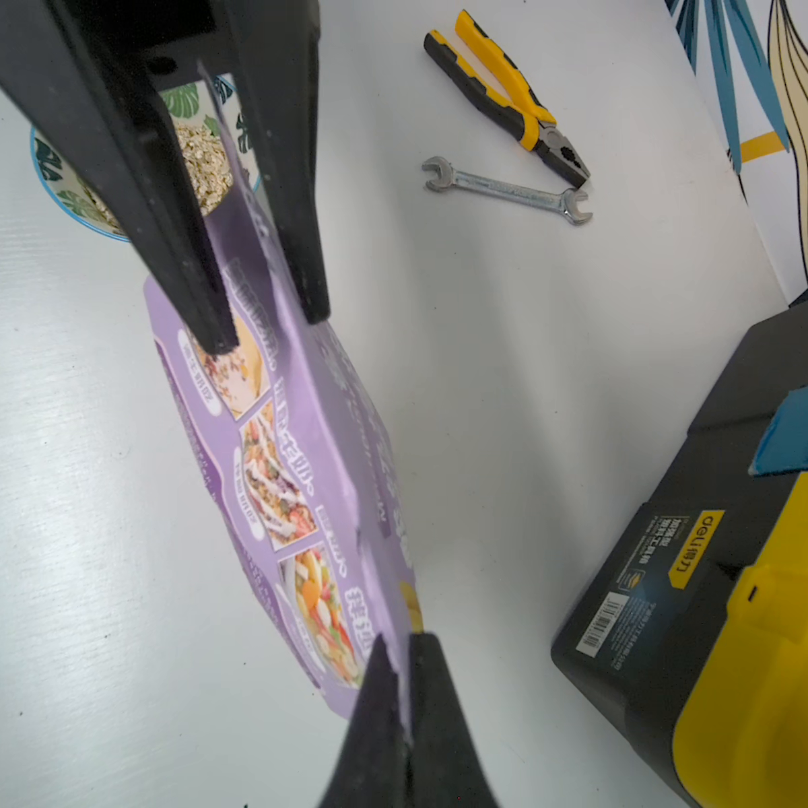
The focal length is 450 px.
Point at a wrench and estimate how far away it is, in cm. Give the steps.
Location: (560, 203)
Endpoints: (438, 173), (577, 207)
Span in the image = √((577 − 438)² + (207 − 173)²) = 143 px
Physical span ≈ 12.3 cm
Depth = focal length × physical span / span in the image = 450 × 12.3 / 143 = 38.7 cm
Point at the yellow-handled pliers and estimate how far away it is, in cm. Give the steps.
Location: (520, 113)
Endpoints: (492, 120), (530, 86)
Span in the image = √((530 − 492)² + (120 − 86)²) = 51 px
Physical span ≈ 4.3 cm
Depth = focal length × physical span / span in the image = 450 × 4.3 / 51 = 37.9 cm
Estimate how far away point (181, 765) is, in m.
0.25
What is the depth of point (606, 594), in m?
0.30
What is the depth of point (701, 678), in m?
0.19
